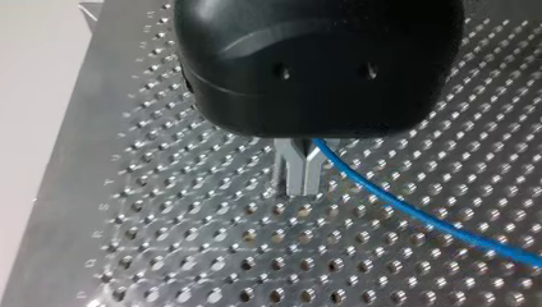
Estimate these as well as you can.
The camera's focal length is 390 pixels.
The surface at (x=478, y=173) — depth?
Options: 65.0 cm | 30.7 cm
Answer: 30.7 cm
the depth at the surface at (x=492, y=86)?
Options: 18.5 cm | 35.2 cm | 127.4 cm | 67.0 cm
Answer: 35.2 cm
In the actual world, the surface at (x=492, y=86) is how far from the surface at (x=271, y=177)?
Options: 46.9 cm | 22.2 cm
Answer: 22.2 cm
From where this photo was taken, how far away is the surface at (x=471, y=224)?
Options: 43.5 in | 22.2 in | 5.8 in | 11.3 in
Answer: 11.3 in
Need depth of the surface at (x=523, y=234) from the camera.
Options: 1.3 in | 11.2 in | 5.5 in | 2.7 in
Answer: 11.2 in
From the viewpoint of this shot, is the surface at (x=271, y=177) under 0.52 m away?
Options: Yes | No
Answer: Yes
